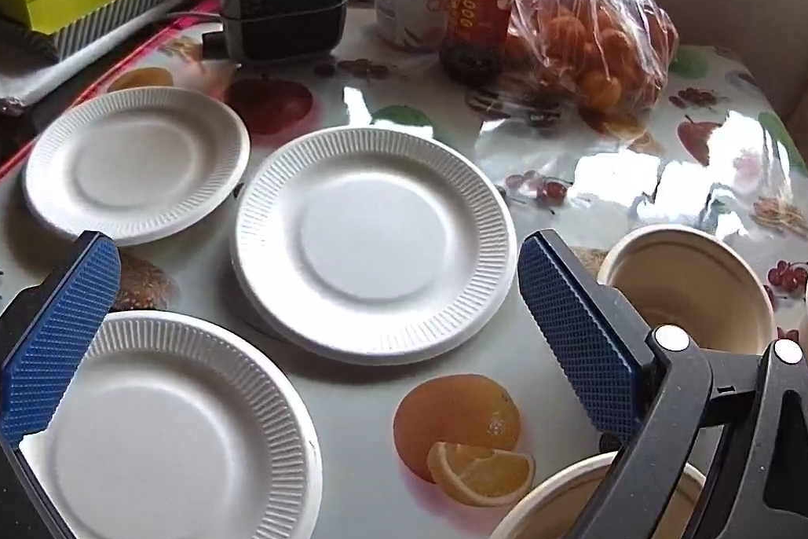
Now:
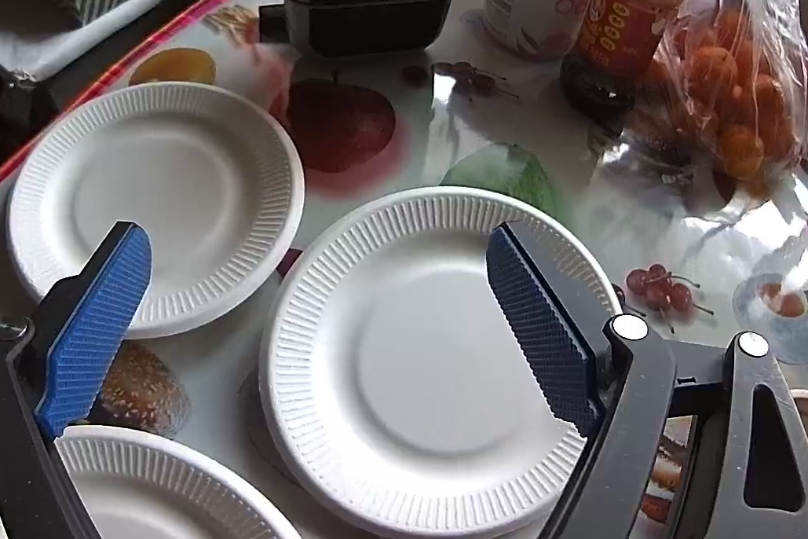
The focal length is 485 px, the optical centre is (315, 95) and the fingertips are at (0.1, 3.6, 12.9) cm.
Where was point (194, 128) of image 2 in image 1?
[162, 115]
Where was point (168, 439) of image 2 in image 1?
[167, 312]
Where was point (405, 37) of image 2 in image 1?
[315, 41]
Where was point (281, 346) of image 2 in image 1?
[244, 233]
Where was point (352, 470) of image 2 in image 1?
[313, 319]
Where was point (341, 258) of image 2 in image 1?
[279, 174]
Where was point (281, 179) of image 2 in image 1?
[232, 139]
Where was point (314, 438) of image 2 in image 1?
[279, 295]
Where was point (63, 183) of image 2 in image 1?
[65, 161]
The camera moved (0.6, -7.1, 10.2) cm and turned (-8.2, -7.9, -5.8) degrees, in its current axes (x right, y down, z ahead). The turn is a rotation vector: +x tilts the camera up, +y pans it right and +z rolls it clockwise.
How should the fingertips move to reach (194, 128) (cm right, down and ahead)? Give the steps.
Match in image 1: (162, 115)
Lens distortion: small
Corrected for the turn = (162, 115) rotated by (8.2, 7.9, 5.8) degrees = (234, 34)
Shift in y = 34 − 128 = -94 px
Pixels from centre = 34 − 95 = -61 px
Depth = (focal length × move down − pixels from centre × move ahead) ÷ shift = (485 × (-7.1) − (-61) × 10.2) ÷ (-94) = (-3443.5 − (-622.2)) ÷ (-94) = -2821.3 ÷ (-94) = 30.0 cm
Right of the camera ≈ -7.7 cm
Down from the camera ≈ 2.1 cm
From the fingertips = (right, down, depth) − fingertips = (-7.7, 2.1, 30.0) − (0.1, 3.6, 12.9) = (-7.8, -1.5, 17.1) cm
Between the fingers? no
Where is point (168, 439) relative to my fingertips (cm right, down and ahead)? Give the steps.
Match in image 1: (167, 312)
Lens distortion: too large to triangulate
Estimated depth ≈ 16.0 cm
Right of the camera ≈ -6.2 cm
Down from the camera ≈ 14.5 cm
From the fingertips = (right, down, depth) − fingertips = (-6.2, 14.5, 16.0) − (0.1, 3.6, 12.9) = (-6.3, 10.9, 3.1) cm
Between the fingers? no
